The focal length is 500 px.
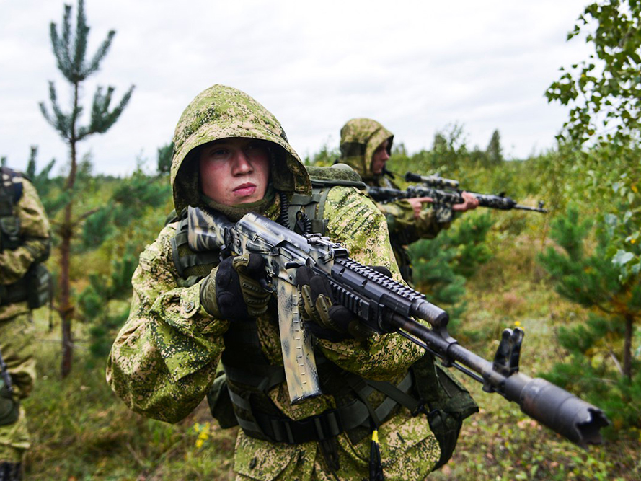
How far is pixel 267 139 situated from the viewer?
208 cm

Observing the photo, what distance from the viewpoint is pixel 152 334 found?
2.01 meters

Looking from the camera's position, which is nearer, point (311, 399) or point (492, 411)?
point (311, 399)

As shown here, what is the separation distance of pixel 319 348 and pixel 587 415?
43.1 inches

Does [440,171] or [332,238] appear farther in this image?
[440,171]

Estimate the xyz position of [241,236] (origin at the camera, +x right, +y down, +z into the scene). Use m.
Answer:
(-0.33, -0.02, 2.07)

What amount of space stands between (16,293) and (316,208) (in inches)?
158

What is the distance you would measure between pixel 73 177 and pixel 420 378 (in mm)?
4916

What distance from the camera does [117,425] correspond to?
4719 millimetres

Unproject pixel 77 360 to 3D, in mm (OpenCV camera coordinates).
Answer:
(-3145, 1558, 6385)

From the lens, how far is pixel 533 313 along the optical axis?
8.37m

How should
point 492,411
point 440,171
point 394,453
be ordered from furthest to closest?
point 440,171 > point 492,411 > point 394,453

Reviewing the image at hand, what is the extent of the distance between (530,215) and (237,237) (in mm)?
12813

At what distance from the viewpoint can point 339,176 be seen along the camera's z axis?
2.38 meters

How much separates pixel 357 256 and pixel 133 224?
10739 mm

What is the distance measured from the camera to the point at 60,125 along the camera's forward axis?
211 inches

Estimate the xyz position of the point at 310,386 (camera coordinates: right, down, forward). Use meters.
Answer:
(-0.04, 0.53, 1.80)

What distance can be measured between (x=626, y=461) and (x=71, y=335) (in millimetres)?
6085

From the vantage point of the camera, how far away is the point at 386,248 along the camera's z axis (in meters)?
2.09

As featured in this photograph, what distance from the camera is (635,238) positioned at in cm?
269

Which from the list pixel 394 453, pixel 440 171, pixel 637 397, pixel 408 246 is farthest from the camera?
pixel 440 171

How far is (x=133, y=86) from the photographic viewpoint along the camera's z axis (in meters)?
5.36

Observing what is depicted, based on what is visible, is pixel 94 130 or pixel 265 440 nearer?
pixel 265 440
